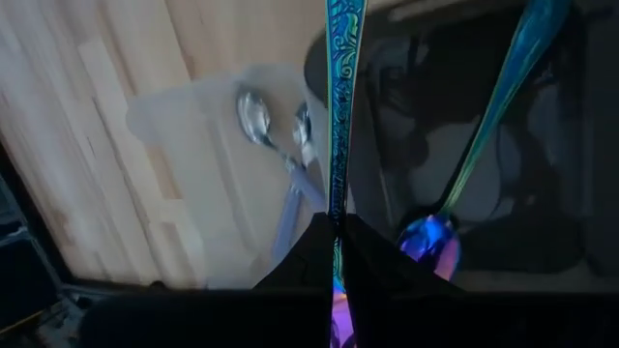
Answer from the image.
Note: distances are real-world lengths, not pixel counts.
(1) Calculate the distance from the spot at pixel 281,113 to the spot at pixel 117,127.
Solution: ~20 cm
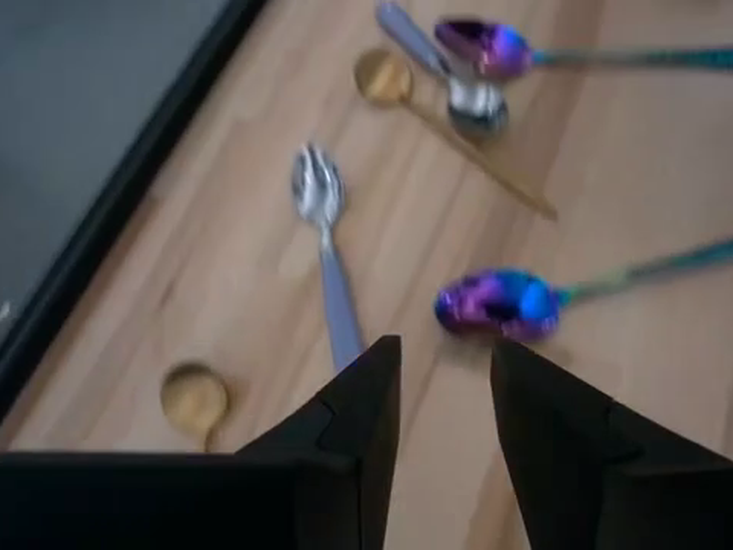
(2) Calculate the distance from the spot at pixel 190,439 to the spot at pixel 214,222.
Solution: ~14 cm
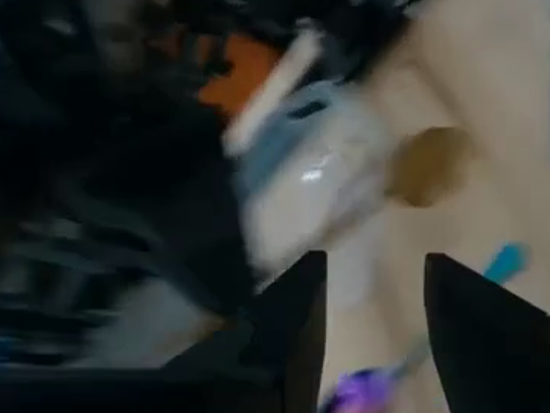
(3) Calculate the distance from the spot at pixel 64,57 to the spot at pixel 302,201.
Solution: ~41 cm
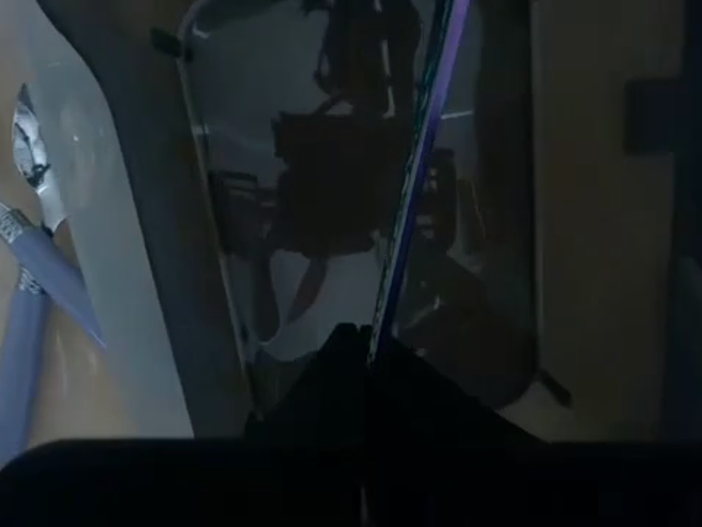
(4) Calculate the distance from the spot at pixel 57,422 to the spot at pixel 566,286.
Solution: ~22 cm
